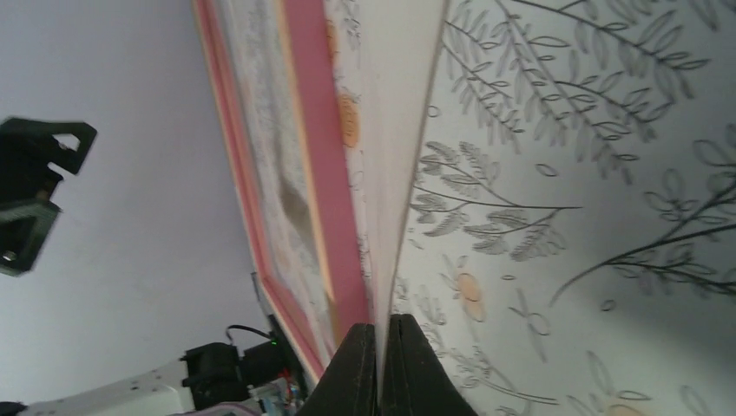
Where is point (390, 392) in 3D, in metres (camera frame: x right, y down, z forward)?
(0.004, 0.031, 0.064)

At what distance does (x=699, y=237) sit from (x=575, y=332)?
3.9 centimetres

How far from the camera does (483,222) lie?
0.115 m

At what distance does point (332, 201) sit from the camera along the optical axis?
0.663 feet

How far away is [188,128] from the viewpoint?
76.5 cm

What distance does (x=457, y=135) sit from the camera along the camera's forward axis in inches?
4.54

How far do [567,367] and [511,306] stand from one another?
0.069 ft

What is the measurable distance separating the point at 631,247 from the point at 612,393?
38 millimetres

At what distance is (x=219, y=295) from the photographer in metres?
0.851

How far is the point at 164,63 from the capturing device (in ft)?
2.393

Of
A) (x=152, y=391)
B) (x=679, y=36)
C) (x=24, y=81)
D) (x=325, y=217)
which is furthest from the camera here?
(x=24, y=81)

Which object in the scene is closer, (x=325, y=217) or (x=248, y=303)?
(x=325, y=217)

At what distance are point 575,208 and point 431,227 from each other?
62mm

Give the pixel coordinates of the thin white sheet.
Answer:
(395, 131)

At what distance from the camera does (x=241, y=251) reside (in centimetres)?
85.3

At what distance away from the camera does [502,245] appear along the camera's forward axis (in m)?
0.109

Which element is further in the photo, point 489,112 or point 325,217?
point 325,217

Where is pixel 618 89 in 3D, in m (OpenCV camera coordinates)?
(0.048, -0.023, 0.071)
